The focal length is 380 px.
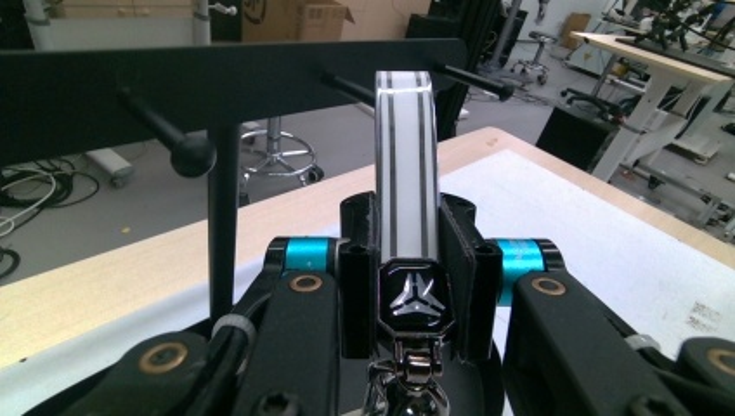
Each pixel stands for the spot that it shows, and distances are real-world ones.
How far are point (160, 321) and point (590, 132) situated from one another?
211.5 centimetres

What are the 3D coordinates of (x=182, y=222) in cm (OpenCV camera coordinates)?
(-62.7, 5.0, 127.2)

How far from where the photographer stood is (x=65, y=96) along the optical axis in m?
0.087

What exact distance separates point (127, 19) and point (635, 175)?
2702 mm

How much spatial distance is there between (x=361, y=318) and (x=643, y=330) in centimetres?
36.5

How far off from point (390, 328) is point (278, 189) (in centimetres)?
139.6

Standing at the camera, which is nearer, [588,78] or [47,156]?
[47,156]

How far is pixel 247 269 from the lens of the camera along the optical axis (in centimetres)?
30.3

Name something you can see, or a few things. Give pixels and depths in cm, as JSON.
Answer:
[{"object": "post", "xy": [224, 215], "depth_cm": 15.5}, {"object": "crossbar", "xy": [215, 73], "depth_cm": 10.9}]

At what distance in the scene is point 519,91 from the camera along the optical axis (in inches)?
132.65

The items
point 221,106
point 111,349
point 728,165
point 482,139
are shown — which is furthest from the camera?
point 728,165

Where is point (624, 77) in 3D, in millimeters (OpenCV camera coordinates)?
(2501, -1273, 3627)

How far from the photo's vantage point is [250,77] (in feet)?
0.383

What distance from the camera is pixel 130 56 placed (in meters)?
0.092

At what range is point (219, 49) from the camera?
0.350 ft

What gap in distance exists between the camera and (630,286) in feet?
1.241

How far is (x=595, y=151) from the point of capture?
1891 millimetres

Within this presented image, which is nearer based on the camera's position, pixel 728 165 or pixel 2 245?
pixel 2 245
